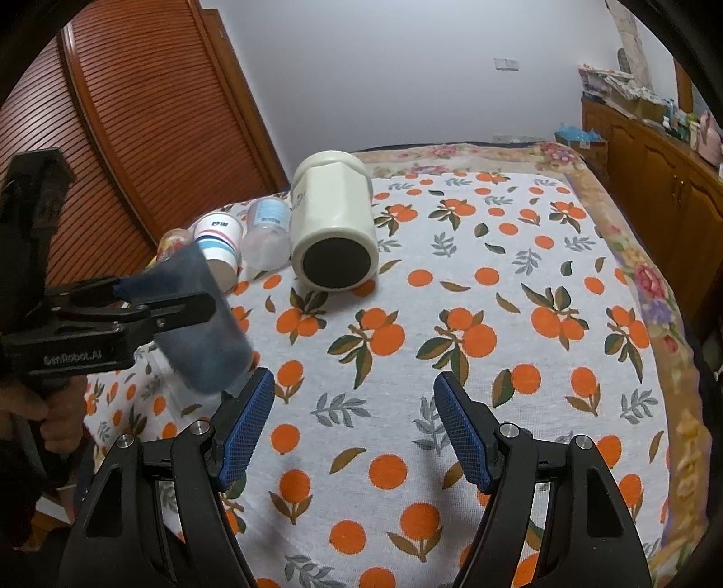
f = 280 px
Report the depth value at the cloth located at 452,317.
Its depth is about 7.6 inches.

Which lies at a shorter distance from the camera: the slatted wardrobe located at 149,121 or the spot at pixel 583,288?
The closer one is the spot at pixel 583,288.

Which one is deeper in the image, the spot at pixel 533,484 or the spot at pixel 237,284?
The farther one is the spot at pixel 237,284.

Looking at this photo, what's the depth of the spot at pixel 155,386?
That's 8.7 inches.

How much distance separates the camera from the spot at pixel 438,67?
53.8 inches, roughly.

